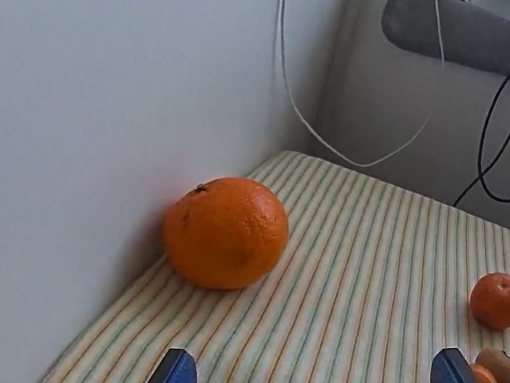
If this image were mirrored top-to-bottom, would the big orange at 226,232 then be to the left or right of the mandarin at 497,300? left
Would shoving the mandarin at 497,300 leftward bring it closer to the middle of the picture? yes
